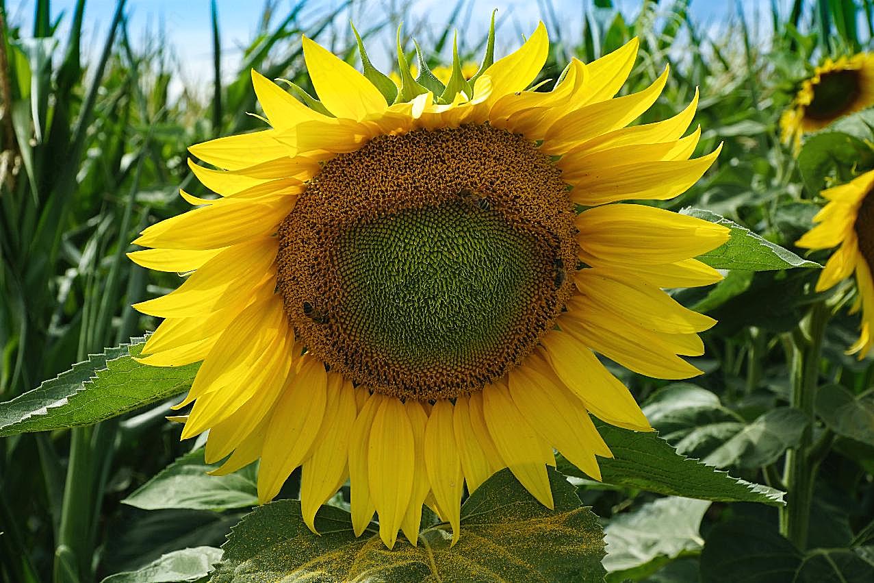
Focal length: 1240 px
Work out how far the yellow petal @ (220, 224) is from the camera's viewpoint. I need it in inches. 21.9 inches.
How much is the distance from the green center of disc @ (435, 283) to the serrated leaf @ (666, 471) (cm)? 13.8 centimeters.
